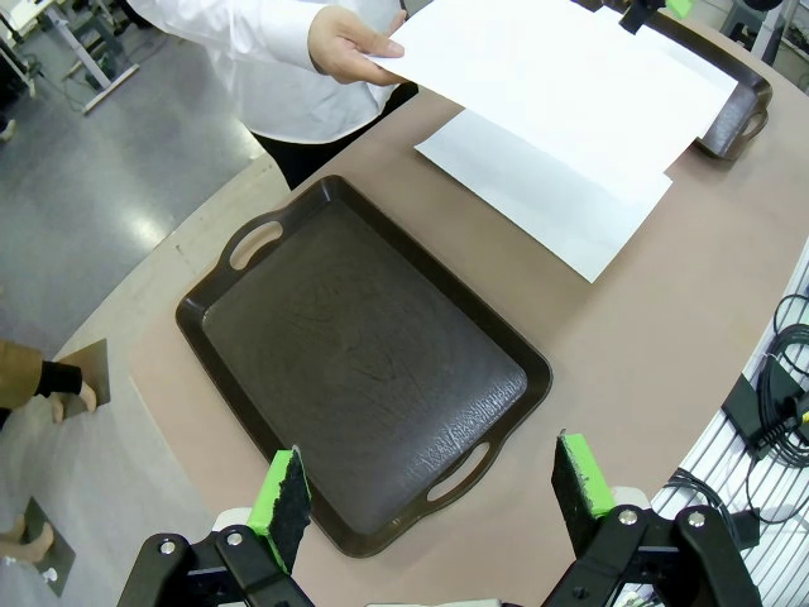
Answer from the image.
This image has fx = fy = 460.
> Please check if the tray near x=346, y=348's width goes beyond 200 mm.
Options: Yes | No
Yes
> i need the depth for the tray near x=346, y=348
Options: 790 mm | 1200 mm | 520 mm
520 mm
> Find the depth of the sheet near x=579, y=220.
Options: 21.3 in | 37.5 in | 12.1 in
21.3 in
